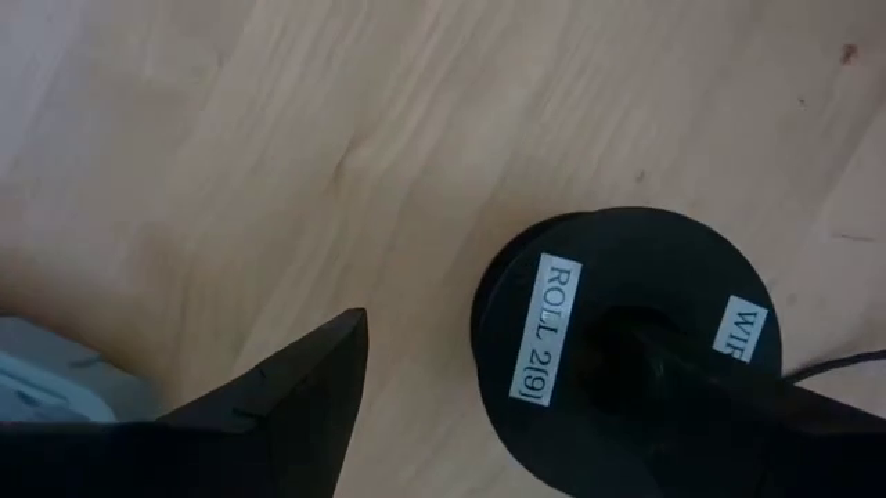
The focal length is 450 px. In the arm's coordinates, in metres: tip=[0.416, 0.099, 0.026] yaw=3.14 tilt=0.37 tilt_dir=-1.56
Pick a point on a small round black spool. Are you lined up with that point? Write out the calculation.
Small round black spool: pixel (662, 267)
Spot straight below the gripper: (487, 331)
Gap right in the image ≈ 0.038 m
Gap up in the image ≈ 0.015 m
Image right, in the arm's axes = (cos(yaw), sin(yaw)) = (cos(3.14), sin(3.14)) = (-1.000, 0.002)
Image up, in the arm's axes = (-sin(yaw), cos(yaw)) = (-0.002, -1.000)
Move = gap right × image right + gap up × image up = 0.038 × (-1.000, 0.002) + 0.015 × (-0.002, -1.000) = (-0.038, -0.015) m
New position = tip + move = (0.416, 0.099) + (-0.038, -0.015) = (0.378, 0.084) m
Length of the move = √((-0.038)² + (-0.015)²) = 0.041 m
Lined up (within 0.02 m)? 0.041 ≥ 0.02, so no
